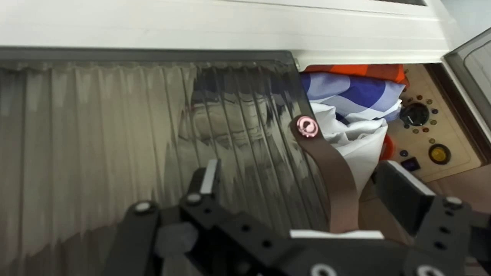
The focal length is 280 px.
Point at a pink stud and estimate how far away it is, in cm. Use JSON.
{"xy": [307, 126], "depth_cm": 17.9}
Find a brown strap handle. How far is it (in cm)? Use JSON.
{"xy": [341, 183], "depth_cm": 16.9}
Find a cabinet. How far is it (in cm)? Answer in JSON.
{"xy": [172, 25], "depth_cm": 18.4}
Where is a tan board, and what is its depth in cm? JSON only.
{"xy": [460, 132], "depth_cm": 28.2}
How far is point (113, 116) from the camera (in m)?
0.15
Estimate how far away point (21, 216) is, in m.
0.12
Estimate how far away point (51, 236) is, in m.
0.13
